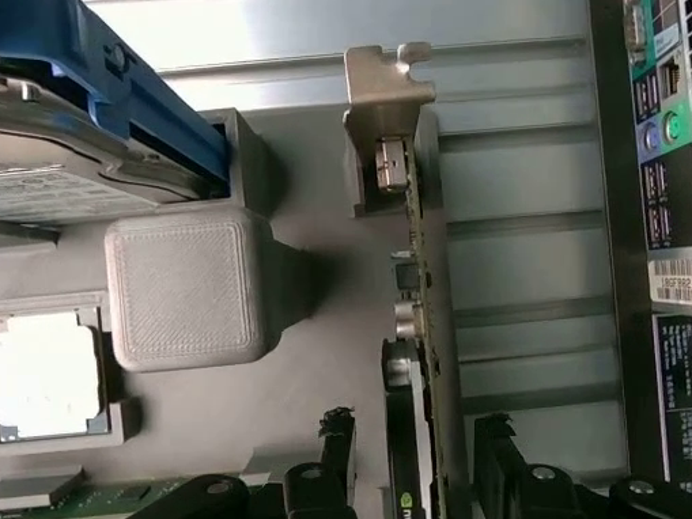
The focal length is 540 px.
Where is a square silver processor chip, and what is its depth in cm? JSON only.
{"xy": [41, 375], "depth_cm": 21.6}
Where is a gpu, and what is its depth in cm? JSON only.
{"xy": [428, 281], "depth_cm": 16.0}
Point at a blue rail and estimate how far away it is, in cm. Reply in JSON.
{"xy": [157, 103], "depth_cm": 13.4}
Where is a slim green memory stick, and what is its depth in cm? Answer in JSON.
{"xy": [104, 500], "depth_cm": 21.5}
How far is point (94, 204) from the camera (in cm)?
18.8
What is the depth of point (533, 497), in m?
0.095
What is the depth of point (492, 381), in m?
0.241
